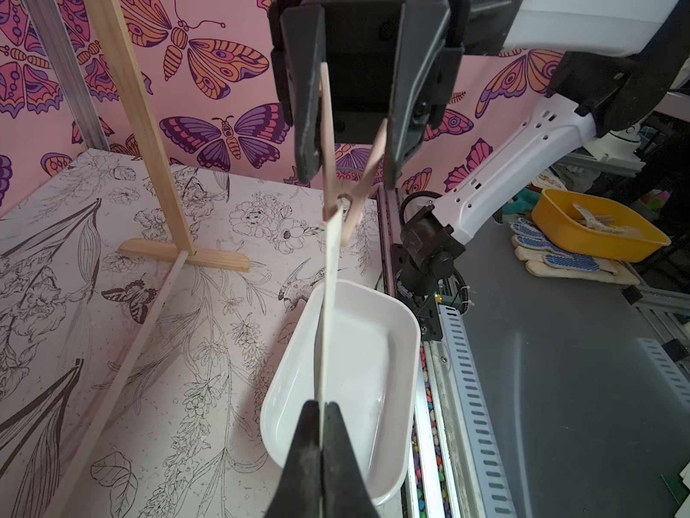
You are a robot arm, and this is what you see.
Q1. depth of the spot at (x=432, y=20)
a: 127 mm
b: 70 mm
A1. a

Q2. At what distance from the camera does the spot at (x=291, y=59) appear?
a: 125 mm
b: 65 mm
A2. a

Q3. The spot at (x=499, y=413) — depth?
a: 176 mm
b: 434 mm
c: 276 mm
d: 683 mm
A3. b

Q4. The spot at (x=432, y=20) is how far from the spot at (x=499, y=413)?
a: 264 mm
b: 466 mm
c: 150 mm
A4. b

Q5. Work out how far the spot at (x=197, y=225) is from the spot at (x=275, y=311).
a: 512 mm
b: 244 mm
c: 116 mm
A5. b

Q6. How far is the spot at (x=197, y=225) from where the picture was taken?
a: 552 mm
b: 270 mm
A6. a

